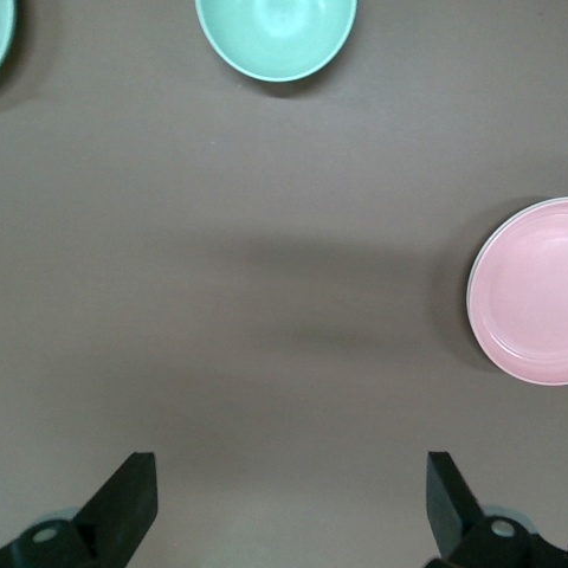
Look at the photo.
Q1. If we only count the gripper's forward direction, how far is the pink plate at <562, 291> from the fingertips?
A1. Around 32.7 centimetres forward.

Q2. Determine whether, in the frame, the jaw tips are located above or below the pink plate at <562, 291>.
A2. In the frame, the jaw tips are below the pink plate at <562, 291>.

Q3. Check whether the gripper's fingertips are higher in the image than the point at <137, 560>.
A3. Yes.

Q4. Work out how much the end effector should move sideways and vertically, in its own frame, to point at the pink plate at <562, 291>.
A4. Go 26.7 centimetres right and 3.1 centimetres up.

